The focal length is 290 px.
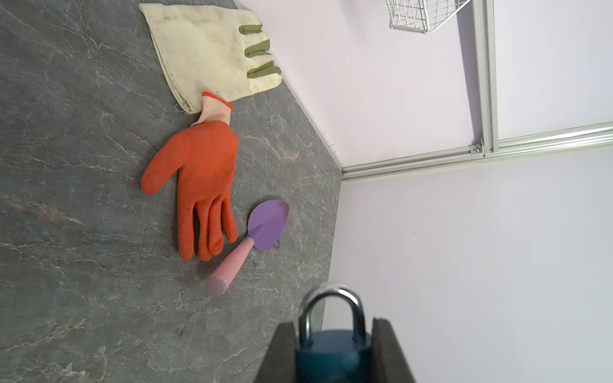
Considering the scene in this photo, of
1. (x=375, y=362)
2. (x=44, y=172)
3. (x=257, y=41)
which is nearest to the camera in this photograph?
(x=375, y=362)

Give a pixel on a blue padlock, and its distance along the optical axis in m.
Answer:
(333, 372), 0.076 m

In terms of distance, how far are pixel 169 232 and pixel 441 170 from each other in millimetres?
664

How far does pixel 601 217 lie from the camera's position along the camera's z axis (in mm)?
549

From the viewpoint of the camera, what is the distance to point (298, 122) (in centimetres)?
65.1

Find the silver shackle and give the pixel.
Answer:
(333,304)

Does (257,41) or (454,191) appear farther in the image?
(454,191)

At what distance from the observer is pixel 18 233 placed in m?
0.25

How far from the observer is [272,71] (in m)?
0.54

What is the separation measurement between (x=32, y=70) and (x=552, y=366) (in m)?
0.79

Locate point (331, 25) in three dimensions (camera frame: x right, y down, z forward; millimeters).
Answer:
(50, -297, 543)

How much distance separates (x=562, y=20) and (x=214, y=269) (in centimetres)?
65.9

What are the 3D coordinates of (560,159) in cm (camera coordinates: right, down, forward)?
(58.2, -6.8, 63.1)

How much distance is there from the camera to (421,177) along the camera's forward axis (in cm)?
77.7

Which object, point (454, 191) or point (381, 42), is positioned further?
point (454, 191)

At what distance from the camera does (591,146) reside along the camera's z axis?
611 millimetres

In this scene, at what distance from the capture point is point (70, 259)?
0.912 ft

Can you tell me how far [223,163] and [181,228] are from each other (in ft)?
0.33

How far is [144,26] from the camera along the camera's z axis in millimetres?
356
